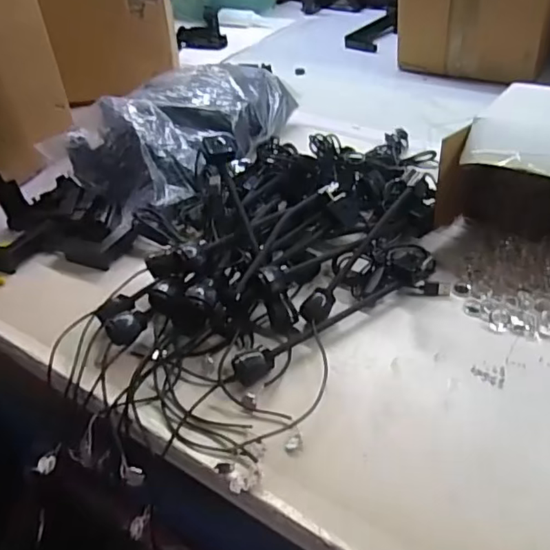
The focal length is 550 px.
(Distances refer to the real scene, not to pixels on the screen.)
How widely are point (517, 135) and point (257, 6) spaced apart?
1054mm

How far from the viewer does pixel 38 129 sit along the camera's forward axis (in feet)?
2.713

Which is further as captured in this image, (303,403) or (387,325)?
(387,325)

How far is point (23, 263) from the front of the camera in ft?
2.224

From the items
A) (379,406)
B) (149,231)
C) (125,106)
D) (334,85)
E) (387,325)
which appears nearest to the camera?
(379,406)

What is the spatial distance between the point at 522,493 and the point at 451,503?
52mm

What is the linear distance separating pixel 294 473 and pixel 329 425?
0.160 ft

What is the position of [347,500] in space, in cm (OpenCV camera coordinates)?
(5.4, 16.3, 39.6)

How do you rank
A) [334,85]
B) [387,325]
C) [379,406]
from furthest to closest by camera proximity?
[334,85] > [387,325] > [379,406]

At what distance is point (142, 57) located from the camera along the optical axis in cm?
99.0

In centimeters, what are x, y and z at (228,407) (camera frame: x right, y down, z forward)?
(-3.8, 11.2, 47.1)

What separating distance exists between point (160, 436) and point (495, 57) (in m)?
0.839

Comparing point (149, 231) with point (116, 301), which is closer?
point (116, 301)

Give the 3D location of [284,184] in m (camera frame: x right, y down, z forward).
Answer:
(0.013, -0.105, 0.636)

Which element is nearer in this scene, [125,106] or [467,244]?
[467,244]

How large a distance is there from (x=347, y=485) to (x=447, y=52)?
843 mm

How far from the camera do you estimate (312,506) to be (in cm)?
39.7

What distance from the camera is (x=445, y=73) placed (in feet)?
3.265

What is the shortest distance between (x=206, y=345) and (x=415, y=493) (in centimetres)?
23.6

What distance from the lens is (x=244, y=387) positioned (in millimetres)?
491

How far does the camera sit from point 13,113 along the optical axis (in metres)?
0.789

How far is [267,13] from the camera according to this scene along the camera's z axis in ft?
4.886

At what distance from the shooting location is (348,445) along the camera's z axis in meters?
0.431
